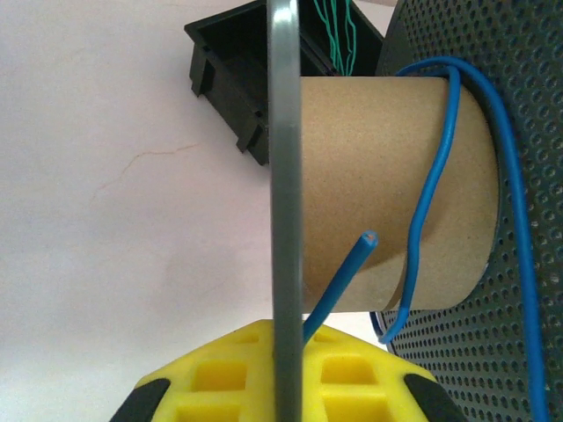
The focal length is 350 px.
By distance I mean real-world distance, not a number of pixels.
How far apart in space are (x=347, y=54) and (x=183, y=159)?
0.286 meters

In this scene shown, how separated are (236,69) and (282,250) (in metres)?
0.458

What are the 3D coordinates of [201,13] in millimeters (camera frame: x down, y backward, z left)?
(-270, -471, 110)

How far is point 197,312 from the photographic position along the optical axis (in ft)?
1.147

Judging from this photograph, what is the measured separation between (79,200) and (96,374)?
165 mm

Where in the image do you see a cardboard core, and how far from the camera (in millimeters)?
(387,185), 93 millimeters

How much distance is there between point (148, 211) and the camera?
0.364 metres

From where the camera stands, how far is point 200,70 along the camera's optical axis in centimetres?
38.5

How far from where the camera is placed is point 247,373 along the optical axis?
0.227 feet

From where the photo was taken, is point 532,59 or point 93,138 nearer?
point 532,59

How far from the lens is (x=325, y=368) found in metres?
0.075

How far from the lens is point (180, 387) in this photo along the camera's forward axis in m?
0.062

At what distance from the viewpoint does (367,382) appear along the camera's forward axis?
0.068 meters

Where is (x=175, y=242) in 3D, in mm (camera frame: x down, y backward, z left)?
(33, -364, 112)

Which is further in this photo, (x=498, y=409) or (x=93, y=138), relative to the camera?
(x=93, y=138)

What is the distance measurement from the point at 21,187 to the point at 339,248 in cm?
35.7

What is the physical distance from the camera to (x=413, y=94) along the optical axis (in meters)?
0.102
